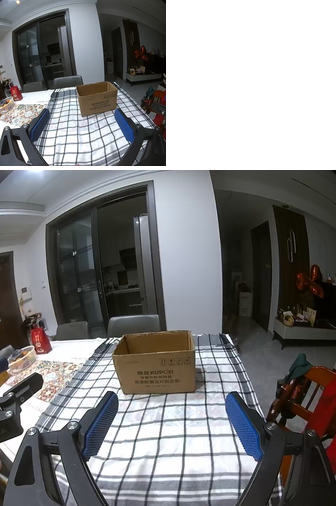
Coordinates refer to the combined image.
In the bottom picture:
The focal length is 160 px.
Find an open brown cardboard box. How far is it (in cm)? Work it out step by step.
Location: (156, 364)
Edges: (114, 366), (195, 360)
Span in pixels = √((195 - 114)² + (366 - 360)²) = 81 px
True span ≈ 22.8 cm
Depth = focal length · true span / span in pixels = 160 · 22.8 / 81 = 45.0 cm
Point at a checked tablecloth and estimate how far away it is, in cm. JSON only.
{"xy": [169, 428], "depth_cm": 36.8}
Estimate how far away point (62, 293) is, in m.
1.733
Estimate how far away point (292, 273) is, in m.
1.741
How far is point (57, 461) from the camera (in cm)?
24.7
